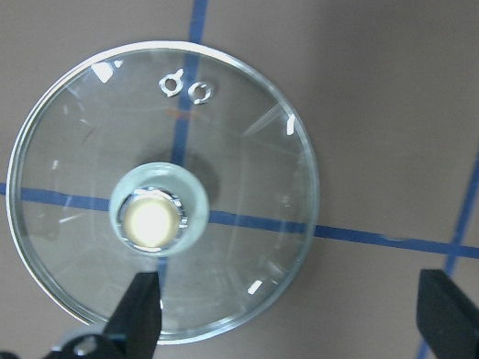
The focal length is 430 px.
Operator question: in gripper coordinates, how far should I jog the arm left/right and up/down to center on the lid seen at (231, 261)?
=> 3.6cm left, 6.5cm down.
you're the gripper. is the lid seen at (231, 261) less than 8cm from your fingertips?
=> No.
